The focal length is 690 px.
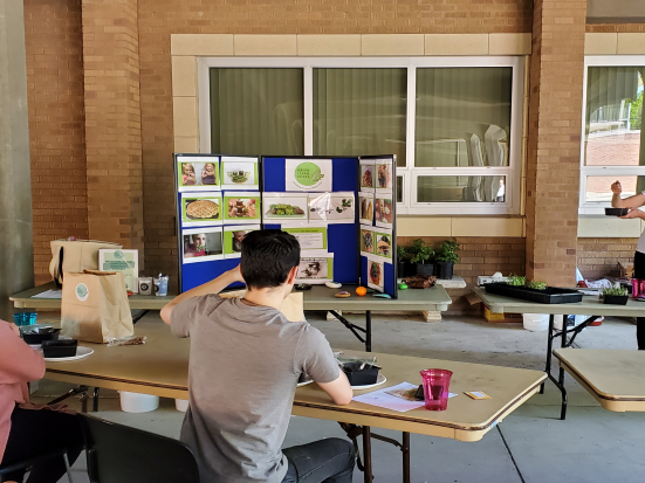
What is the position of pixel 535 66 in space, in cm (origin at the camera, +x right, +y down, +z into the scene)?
(226, -186, 723)

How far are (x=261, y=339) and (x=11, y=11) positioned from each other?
4.15 m

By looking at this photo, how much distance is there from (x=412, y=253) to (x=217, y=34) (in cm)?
318

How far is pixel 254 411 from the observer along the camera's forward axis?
2.18 m

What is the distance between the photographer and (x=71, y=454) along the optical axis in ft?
9.89

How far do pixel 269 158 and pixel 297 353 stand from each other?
3052 millimetres

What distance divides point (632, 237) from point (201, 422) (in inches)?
264

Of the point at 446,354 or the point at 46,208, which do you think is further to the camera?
the point at 46,208

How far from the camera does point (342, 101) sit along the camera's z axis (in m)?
7.67

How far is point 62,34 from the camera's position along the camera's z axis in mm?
7450

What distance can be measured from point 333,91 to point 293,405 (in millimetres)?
5628

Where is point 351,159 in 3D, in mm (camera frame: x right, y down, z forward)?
(215, -597, 5005)

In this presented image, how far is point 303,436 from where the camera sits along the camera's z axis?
13.9 feet

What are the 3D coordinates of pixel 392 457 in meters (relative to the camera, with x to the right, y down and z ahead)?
(0.41, 1.25, 3.92)

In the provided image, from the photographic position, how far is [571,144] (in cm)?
707

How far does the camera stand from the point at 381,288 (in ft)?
15.7

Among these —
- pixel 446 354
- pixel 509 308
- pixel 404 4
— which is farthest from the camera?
pixel 404 4

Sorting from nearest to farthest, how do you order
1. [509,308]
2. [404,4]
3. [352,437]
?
[352,437] < [509,308] < [404,4]

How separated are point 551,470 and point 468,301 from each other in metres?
4.04

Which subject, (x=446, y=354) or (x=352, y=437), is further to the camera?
(x=446, y=354)

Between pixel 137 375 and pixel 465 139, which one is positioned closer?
pixel 137 375

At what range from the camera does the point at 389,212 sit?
453 centimetres

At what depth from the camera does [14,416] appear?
283 centimetres
